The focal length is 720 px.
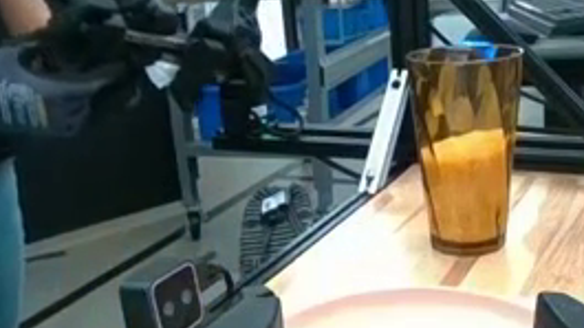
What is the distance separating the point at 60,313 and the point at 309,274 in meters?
2.349

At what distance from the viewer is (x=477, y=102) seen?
0.561 m

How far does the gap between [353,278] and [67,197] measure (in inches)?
122.27

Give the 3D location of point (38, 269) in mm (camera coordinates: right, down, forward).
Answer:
(-1113, 469, 3197)

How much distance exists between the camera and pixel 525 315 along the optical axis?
446 millimetres

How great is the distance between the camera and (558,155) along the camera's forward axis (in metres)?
0.786

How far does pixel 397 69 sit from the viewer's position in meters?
0.846

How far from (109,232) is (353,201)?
297.8cm

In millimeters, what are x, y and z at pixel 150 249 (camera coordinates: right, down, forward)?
(-645, 399, 3322)

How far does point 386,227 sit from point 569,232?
6.47 inches

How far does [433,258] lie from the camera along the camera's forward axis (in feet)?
1.930

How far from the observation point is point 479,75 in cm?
55.5

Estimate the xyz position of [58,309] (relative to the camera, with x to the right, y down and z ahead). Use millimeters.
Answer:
(-890, 558, 2760)

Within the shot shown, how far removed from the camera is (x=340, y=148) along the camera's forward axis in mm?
930

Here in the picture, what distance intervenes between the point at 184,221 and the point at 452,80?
308.3 centimetres

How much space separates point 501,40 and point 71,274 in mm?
2691

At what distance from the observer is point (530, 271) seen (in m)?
0.549

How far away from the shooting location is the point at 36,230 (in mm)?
3460
